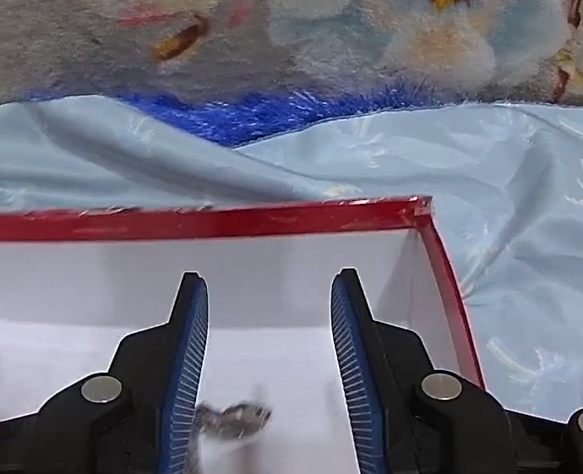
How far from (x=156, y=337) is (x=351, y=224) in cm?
16.3

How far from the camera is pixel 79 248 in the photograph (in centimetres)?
26.3

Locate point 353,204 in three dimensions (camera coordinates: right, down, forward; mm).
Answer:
(29, -15, 242)

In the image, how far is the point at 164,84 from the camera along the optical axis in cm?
39.0

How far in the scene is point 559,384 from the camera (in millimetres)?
249

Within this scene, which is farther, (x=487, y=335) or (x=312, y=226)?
(x=487, y=335)

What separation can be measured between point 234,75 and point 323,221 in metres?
0.184

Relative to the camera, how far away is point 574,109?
0.358 m

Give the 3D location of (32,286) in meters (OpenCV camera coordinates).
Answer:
(-0.153, 0.034, 0.286)

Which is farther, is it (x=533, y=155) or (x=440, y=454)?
(x=533, y=155)

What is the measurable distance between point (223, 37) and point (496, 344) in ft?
0.893

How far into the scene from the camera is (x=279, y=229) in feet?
0.826

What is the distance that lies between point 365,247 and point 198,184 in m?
0.124

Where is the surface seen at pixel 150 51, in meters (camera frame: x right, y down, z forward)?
(-0.106, -0.138, 0.365)

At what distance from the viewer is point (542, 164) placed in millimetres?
310

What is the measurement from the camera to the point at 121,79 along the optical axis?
0.389 meters

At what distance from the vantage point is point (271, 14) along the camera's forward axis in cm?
33.7

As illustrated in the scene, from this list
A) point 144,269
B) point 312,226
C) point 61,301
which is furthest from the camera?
point 61,301

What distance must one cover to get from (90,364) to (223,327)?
8.2 centimetres

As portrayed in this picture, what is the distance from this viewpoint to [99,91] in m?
0.400

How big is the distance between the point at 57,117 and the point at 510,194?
31.9 cm

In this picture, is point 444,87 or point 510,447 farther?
point 444,87

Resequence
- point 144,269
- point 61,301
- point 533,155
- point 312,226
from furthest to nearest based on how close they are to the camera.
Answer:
point 533,155, point 61,301, point 144,269, point 312,226
